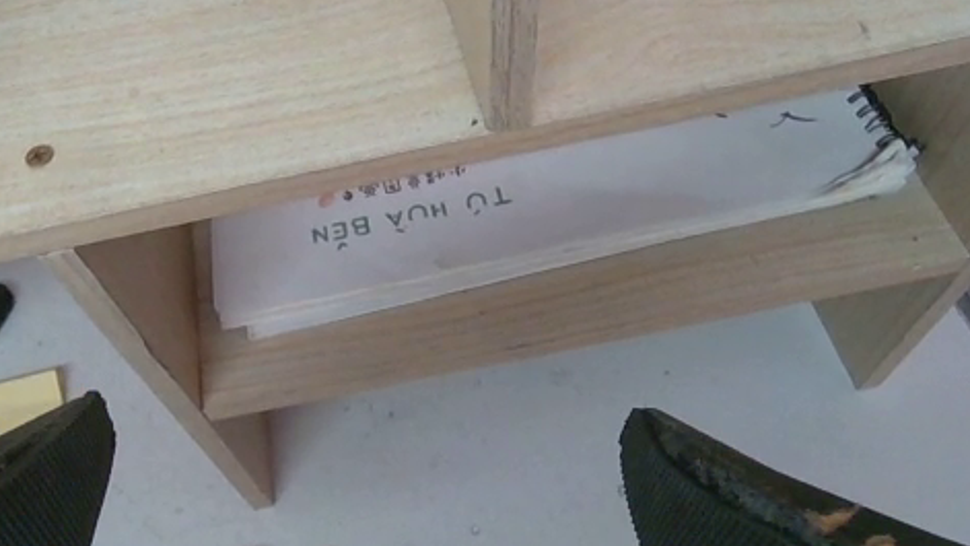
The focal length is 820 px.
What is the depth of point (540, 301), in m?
0.33
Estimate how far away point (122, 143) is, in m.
0.23
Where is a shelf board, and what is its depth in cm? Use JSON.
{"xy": [892, 240], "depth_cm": 32.5}
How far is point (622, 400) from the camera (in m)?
0.44
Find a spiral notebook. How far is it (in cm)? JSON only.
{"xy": [421, 235], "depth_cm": 33.7}
